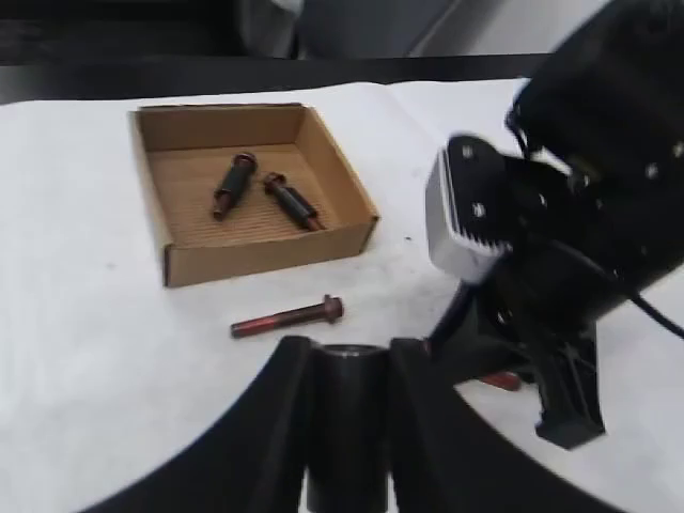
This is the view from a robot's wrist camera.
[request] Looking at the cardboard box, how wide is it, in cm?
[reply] Approximately 15.9 cm.
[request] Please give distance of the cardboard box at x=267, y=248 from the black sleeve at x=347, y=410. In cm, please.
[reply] Approximately 25.8 cm.
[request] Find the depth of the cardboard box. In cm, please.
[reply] Approximately 35.7 cm.
